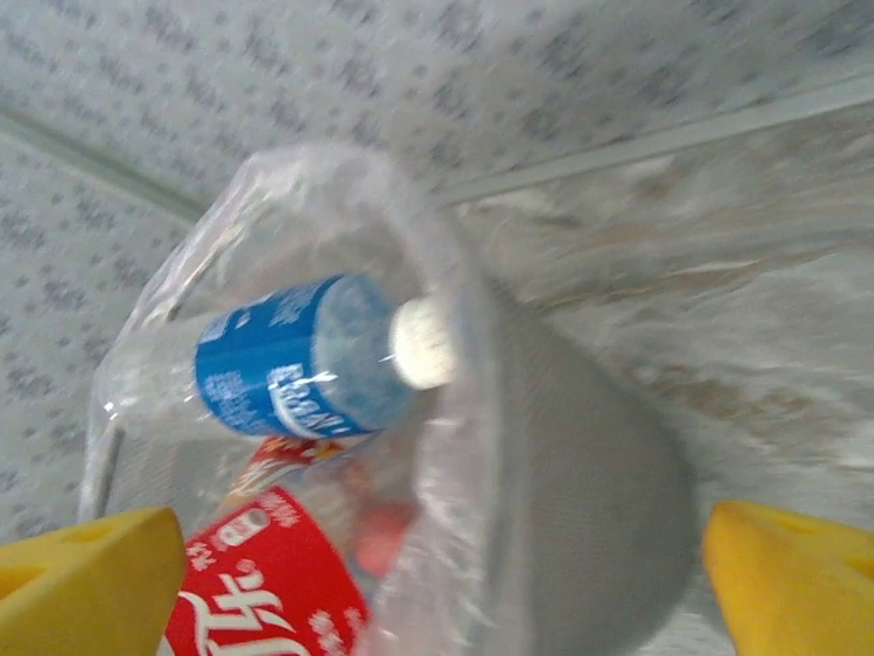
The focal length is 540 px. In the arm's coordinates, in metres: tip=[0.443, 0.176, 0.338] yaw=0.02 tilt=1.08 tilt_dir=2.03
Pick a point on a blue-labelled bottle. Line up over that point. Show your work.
Blue-labelled bottle: at (292, 356)
Where the gripper would land: (781, 579)
Error right in the image ≈ -0.079 m
Error up in the image ≈ 0.065 m
Image right, in the arm's axes = (cos(yaw), sin(yaw)) = (cos(0.02), sin(0.02)) = (1.000, 0.020)
Image up, in the arm's axes = (-sin(yaw), cos(yaw)) = (-0.020, 1.000)
Move = error right · image right + error up · image up = -0.079 · (1.000, 0.020) + 0.065 · (-0.020, 1.000) = (-0.080, 0.063) m
New position = tip + move = (0.443, 0.176) + (-0.080, 0.063) = (0.363, 0.239) m
Length of the move = √((-0.080)² + 0.063²) = 0.102 m
Lined up before the move (within 0.02 m)? 0.102 ≥ 0.02, so no
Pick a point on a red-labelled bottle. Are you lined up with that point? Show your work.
Red-labelled bottle: at (258, 589)
Where the gripper would land: (781, 579)
Error right in the image ≈ -0.082 m
Error up in the image ≈ -0.006 m
Image right, in the arm's axes = (cos(yaw), sin(yaw)) = (cos(0.02), sin(0.02)) = (1.000, 0.020)
Image up, in the arm's axes = (-sin(yaw), cos(yaw)) = (-0.020, 1.000)
Move = error right · image right + error up · image up = -0.082 · (1.000, 0.020) + (-0.006) · (-0.020, 1.000) = (-0.082, -0.008) m
New position = tip + move = (0.443, 0.176) + (-0.082, -0.008) = (0.361, 0.168) m
Length of the move = √((-0.082)² + (-0.008)²) = 0.082 m
Lined up (within 0.02 m)? 0.082 ≥ 0.02, so no
